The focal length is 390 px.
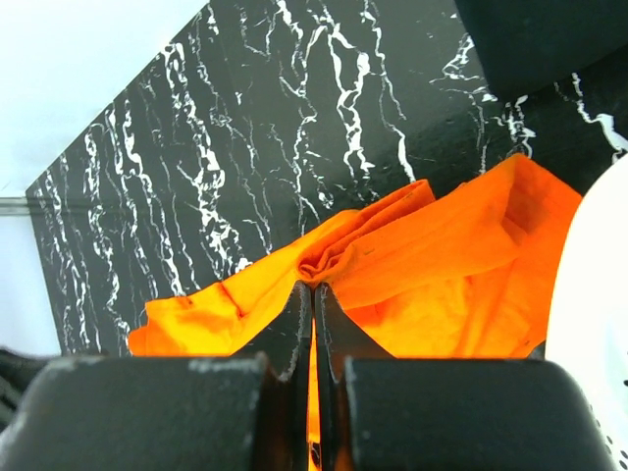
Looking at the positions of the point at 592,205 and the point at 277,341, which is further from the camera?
the point at 592,205

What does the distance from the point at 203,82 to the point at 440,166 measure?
1.039 ft

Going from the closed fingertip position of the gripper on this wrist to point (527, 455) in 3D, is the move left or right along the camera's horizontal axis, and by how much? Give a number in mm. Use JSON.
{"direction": "right", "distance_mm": 18}

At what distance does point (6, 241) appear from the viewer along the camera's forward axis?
763 mm

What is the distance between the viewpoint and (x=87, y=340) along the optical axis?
2.213 feet

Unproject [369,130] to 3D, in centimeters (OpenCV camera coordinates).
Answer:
(4.8, -10.2, 36.0)

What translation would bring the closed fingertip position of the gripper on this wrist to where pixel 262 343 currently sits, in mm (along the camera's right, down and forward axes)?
(-11, 4, -62)

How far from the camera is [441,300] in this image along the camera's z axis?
0.320 metres

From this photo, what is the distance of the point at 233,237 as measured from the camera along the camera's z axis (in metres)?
0.464

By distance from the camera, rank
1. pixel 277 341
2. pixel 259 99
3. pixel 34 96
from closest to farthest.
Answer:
pixel 277 341
pixel 259 99
pixel 34 96

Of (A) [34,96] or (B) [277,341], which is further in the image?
(A) [34,96]

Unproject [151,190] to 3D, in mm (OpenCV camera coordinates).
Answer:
(-237, -70, 546)

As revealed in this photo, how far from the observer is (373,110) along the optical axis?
35.6 centimetres

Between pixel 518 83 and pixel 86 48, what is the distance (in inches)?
19.48

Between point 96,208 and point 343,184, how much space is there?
1.525ft

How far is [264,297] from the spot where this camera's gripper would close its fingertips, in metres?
0.296

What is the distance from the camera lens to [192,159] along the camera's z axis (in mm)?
495

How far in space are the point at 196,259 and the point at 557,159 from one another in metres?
0.411

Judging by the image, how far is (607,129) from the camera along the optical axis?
26.3 cm

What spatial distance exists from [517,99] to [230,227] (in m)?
0.326

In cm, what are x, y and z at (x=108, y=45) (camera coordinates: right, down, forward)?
(-26.5, -24.6, 48.1)

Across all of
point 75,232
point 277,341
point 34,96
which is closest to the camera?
point 277,341

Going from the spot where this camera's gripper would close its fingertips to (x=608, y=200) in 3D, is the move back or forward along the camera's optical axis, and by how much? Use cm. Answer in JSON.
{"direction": "forward", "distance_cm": 5.1}

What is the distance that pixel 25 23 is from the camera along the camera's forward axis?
413 millimetres

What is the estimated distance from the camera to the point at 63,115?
1.920 feet

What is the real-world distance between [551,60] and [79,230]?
0.711 meters

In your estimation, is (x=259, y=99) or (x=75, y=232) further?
(x=75, y=232)
